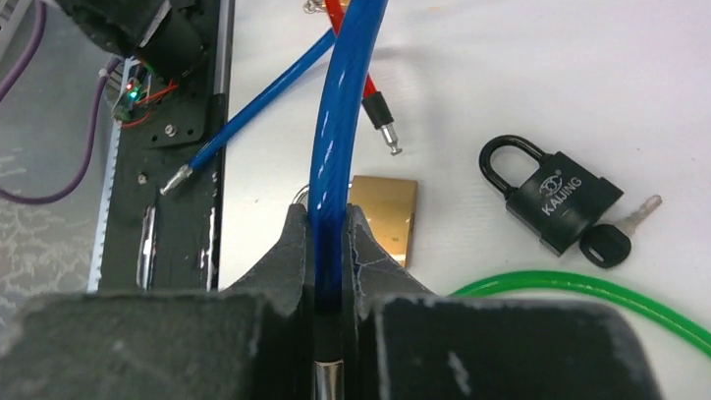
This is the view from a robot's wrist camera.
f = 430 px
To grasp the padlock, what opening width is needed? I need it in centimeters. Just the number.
5.3

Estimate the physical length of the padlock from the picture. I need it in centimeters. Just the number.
8.7

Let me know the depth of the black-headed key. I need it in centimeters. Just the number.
27.5

